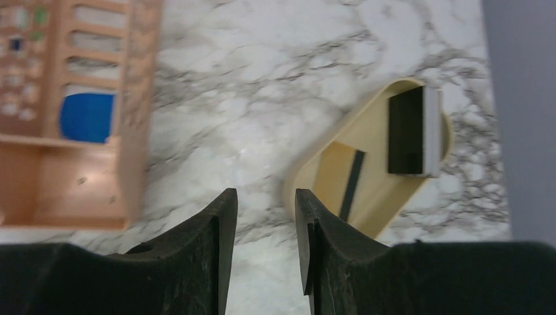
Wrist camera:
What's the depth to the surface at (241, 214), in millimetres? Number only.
281
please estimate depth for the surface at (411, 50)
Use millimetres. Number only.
337
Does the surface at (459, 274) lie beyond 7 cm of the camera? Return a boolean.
false
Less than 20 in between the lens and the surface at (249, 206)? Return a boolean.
true
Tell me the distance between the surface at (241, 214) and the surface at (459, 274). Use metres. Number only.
0.260
